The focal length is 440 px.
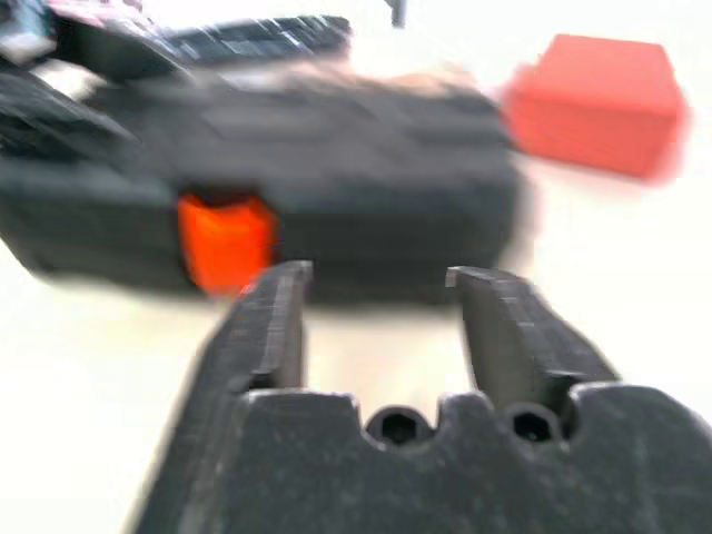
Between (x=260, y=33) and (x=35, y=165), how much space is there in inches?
14.29

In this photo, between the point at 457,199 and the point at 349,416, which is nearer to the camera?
the point at 349,416

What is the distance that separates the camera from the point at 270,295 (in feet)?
0.261

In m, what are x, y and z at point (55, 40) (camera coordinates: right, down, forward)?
(-0.152, -0.117, 0.220)

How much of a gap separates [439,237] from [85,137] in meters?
0.149

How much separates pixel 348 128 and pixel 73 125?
113 mm

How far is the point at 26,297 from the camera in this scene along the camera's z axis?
190mm

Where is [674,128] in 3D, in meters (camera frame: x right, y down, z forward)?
(0.205, -0.089, 0.274)

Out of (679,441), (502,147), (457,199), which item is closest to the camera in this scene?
(679,441)

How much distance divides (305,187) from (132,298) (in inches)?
3.73

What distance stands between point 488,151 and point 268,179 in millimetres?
93

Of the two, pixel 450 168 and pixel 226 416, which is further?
pixel 450 168

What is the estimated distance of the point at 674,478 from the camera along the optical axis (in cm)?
4.7

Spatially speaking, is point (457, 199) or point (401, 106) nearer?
point (457, 199)

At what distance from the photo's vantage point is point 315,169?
16.8 cm

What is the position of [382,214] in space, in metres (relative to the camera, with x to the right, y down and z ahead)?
(0.011, -0.020, 0.161)

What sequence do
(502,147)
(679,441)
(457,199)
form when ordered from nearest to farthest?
1. (679,441)
2. (457,199)
3. (502,147)

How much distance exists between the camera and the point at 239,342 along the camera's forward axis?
2.66 inches

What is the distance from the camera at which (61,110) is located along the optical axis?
17.0 centimetres

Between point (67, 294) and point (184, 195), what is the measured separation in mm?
77

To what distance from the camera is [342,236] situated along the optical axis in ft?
0.547

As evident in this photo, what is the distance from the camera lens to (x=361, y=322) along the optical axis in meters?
0.186

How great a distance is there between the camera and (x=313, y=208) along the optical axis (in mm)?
161
